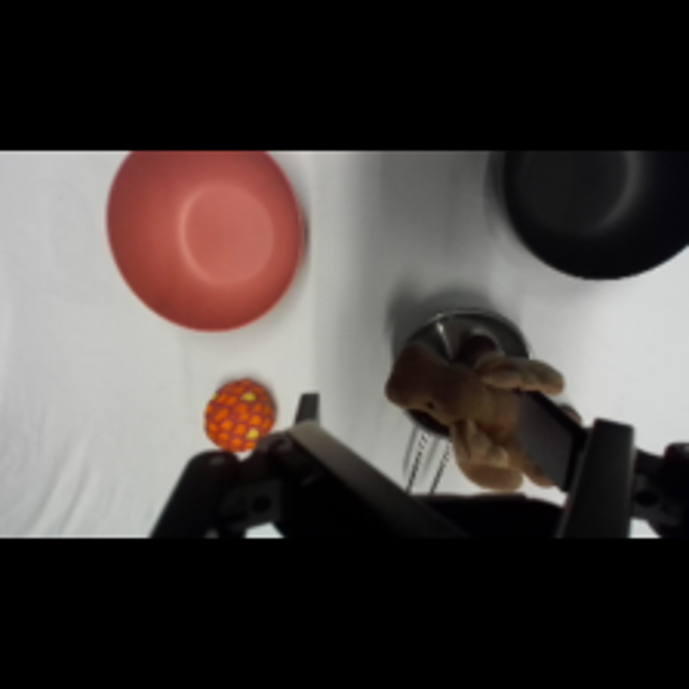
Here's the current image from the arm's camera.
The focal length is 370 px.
how far away is the dotted orange-red ball near [241, 416] from the camera in this shot ~37.7 cm
How far does the point at [435, 447] lie from the point of view of this shot? ~42.9 cm
How far is the pink bowl near [204, 235] from me, looking through this camera? ~37.9 cm
